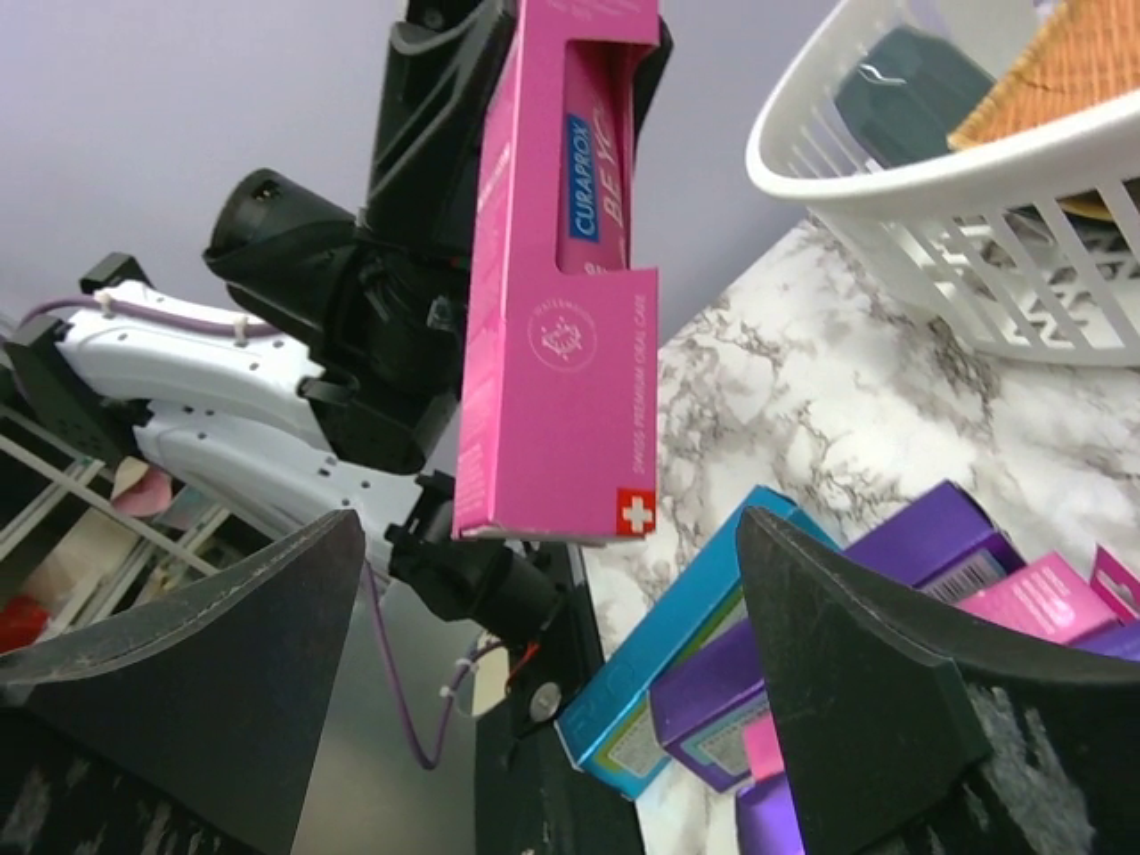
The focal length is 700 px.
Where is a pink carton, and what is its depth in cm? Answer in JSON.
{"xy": [560, 373], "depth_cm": 14.5}
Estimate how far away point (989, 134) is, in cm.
35.3
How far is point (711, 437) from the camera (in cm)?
57.1
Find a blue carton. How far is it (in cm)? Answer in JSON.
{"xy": [608, 734], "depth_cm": 37.5}
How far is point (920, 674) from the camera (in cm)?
7.1
